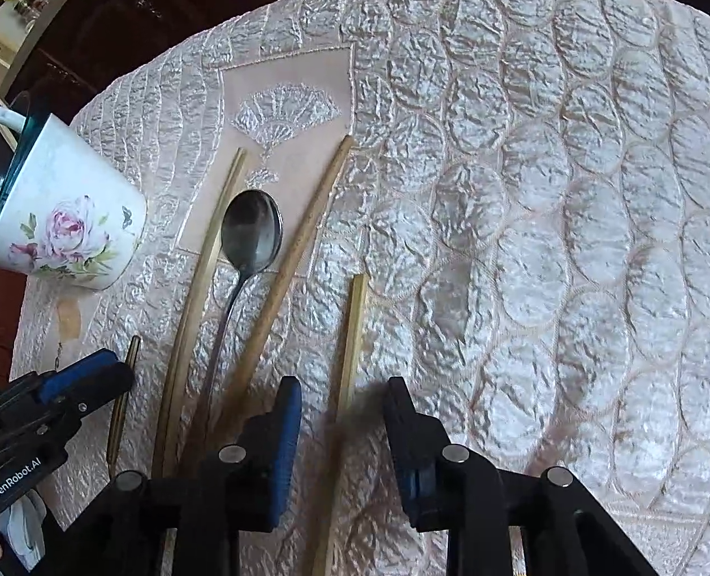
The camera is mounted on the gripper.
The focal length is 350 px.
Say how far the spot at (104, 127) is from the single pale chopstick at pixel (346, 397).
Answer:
My estimate is 34.8 cm.
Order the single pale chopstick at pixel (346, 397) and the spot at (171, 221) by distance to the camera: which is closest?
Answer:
The single pale chopstick at pixel (346, 397) is closer to the camera.
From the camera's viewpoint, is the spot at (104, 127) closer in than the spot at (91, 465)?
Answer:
No
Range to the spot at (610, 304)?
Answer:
Somewhere near 10.3 cm.
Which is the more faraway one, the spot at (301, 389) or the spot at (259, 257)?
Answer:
I think the spot at (259, 257).
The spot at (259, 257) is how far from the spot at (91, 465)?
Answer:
About 19.6 cm.
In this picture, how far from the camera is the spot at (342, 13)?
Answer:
Estimated at 14.7 cm.
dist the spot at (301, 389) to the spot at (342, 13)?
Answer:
Best guess: 19.4 cm.
